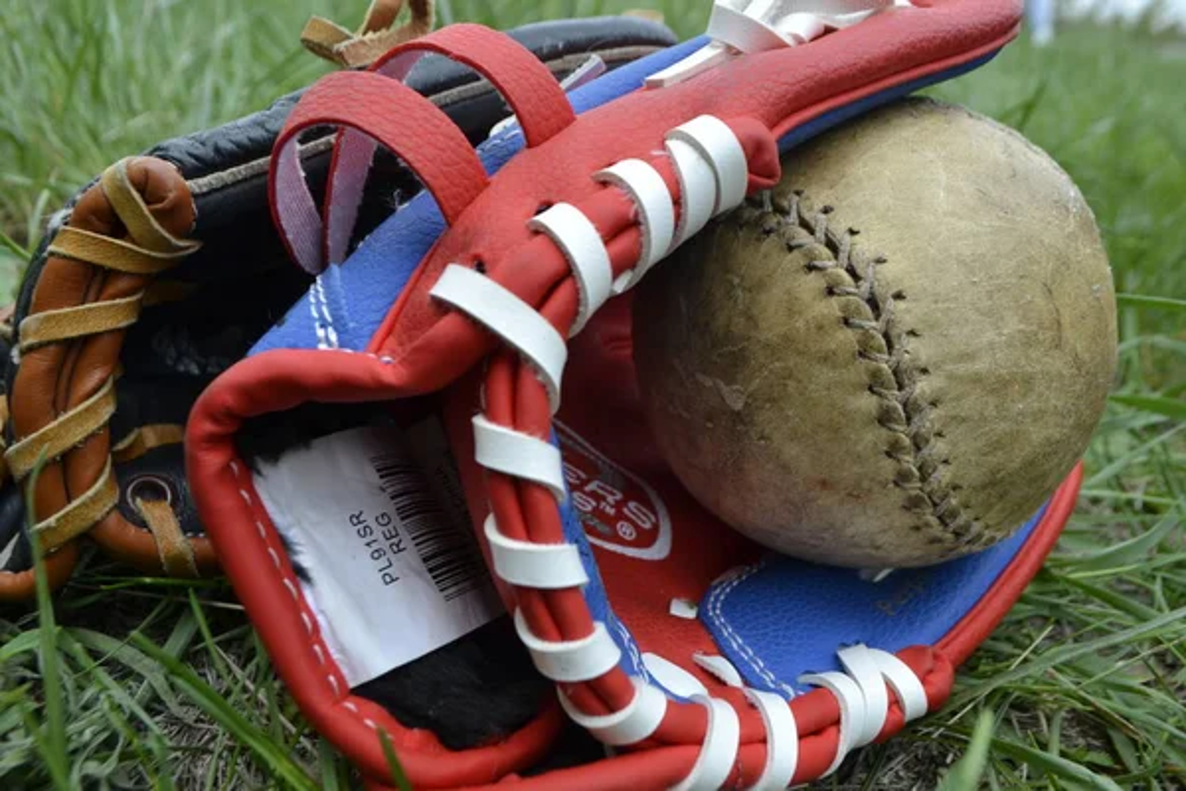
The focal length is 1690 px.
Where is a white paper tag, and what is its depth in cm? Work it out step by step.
Pixel: (380, 544)
Edge pixels: (331, 436), (429, 651)
Size in the image = √((429 - 331)² + (651 - 436)²) = 236 px
Physical size ≈ 3.7 cm
Distance from the camera = focal length × physical size / size in the image = 1690 × 3.7 / 236 = 26.5 cm
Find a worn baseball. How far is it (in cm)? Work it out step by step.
Pixel: (884, 345)
Edge pixels: (682, 479), (1086, 206)
Size in the image = √((1086 - 682)² + (479 - 206)²) = 488 px
Physical size ≈ 7.5 cm
Distance from the camera = focal length × physical size / size in the image = 1690 × 7.5 / 488 = 26.0 cm
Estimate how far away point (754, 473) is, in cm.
26.7
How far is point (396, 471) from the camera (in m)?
0.275
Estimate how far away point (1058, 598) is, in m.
0.324
